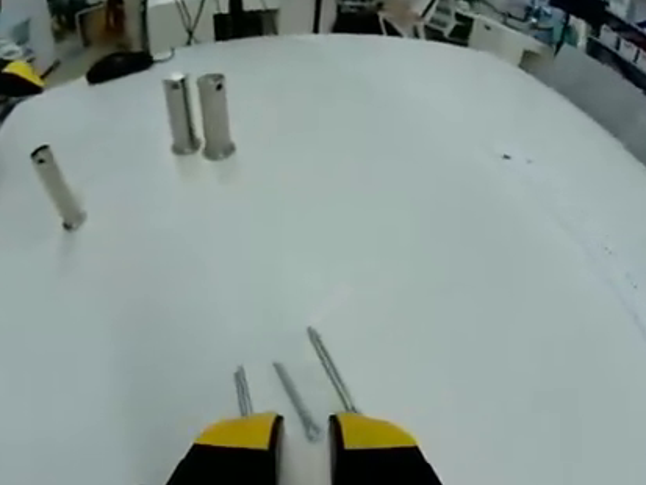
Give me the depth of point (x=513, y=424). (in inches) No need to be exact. Depth: 5 in.
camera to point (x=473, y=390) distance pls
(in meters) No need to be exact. Roughly 0.14 m.
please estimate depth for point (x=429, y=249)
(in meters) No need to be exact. Its depth is about 0.20 m.
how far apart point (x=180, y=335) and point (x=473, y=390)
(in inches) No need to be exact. Approximately 6 in.
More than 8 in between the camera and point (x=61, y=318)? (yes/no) No
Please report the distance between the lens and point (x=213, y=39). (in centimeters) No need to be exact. Somewhere near 167 cm.
